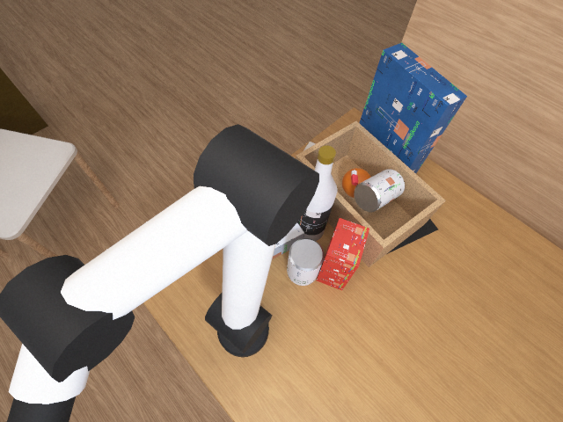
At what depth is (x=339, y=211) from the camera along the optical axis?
0.760 m

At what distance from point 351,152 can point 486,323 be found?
1.730ft

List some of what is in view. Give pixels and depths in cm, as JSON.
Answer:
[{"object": "bottle", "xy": [322, 197], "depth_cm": 64.2}, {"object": "box", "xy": [343, 254], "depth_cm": 62.2}, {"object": "can", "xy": [304, 261], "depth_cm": 67.2}]

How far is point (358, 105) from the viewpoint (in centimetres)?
213.6

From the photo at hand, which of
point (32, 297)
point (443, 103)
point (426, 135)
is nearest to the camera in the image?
point (32, 297)

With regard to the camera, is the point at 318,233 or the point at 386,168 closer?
the point at 318,233

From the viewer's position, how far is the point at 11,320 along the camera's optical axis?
11.55 inches

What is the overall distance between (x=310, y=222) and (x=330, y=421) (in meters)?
0.393

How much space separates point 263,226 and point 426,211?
22.20 inches

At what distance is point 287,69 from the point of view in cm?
229.5

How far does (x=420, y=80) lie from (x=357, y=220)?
0.312m

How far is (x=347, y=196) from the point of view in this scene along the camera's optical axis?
87.8 cm

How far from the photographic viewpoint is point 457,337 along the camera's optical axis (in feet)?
2.339

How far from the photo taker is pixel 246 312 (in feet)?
1.616

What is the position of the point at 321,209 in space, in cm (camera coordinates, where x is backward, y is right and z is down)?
(-67.2, 8.2, -0.3)

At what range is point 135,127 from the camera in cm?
199.0

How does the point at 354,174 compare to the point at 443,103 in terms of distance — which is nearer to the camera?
the point at 443,103

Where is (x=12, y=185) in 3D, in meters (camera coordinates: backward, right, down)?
(-1.225, -1.009, -0.097)
